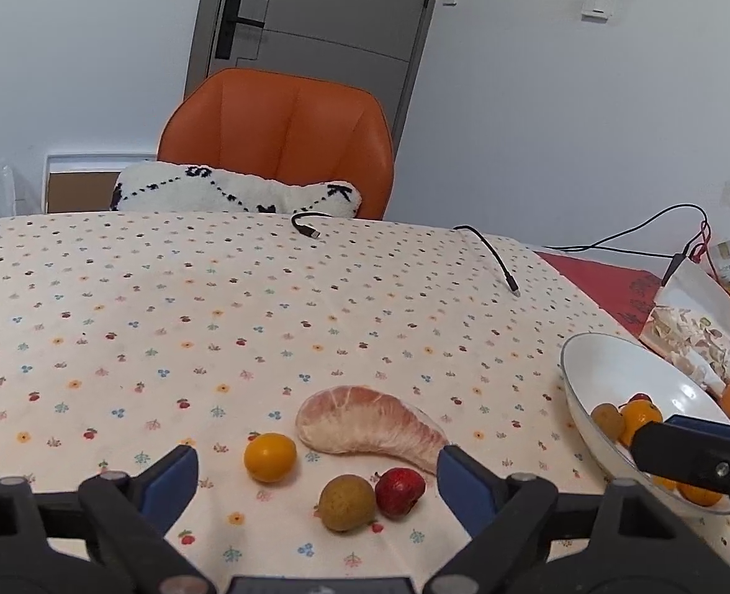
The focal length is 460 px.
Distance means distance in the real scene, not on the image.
From the point at (272, 545), how far is the point at (393, 388)? Use a full sentence. A straight line from the point at (272, 545) to the point at (393, 388) would be 0.141 m long.
Find the depth of the point at (226, 442). Use a full sentence. The point at (226, 442) appears at a camera distance of 0.220 m.
Measure how much further back the point at (393, 388) is relative to the point at (272, 545). Use a full sentence. The point at (393, 388) is farther from the camera than the point at (272, 545) by 0.120 m.
Could you tell me how far apart the point at (454, 58) and the point at (102, 523) really are? Use a full sentence. The actual distance between the point at (454, 58) and the point at (102, 523) is close to 1.759 m.
Estimate, in the real 3D scene, the distance from the point at (159, 407) to the point at (226, 442). Use a full sentence. Going straight from the point at (159, 407) to the point at (226, 442) covers 0.043 m.
